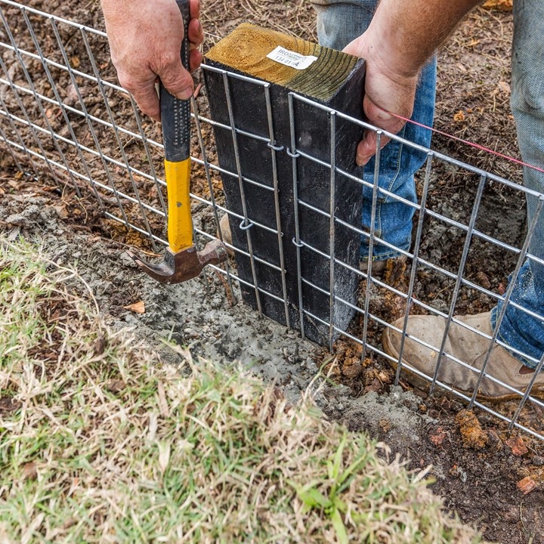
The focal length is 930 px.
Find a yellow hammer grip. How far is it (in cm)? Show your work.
Pixel: (179, 205)
Edge pixels: (177, 162), (180, 251)
Size in pixels = sqrt((180 - 177)^2 + (251 - 162)^2) = 89 px
True size ≈ 12.3 cm
Distance from the camera = focal length * true size / size in pixels = 930 * 12.3 / 89 = 128.5 cm
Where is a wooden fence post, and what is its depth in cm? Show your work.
Pixel: (285, 166)
Edge pixels: (270, 30), (315, 341)
Size in pixels = sqrt((315 - 270)^2 + (341 - 30)^2) = 314 px
True size ≈ 42.5 cm
Distance from the camera = focal length * true size / size in pixels = 930 * 42.5 / 314 = 125.9 cm
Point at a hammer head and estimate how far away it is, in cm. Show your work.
Pixel: (183, 263)
Edge pixels: (144, 271), (226, 252)
Size in pixels = sqrt((226 - 144)^2 + (271 - 252)^2) = 84 px
True size ≈ 12.2 cm
Distance from the camera = focal length * true size / size in pixels = 930 * 12.2 / 84 = 135.1 cm
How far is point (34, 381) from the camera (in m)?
1.115
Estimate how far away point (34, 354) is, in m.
1.155
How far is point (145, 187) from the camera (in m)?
1.693
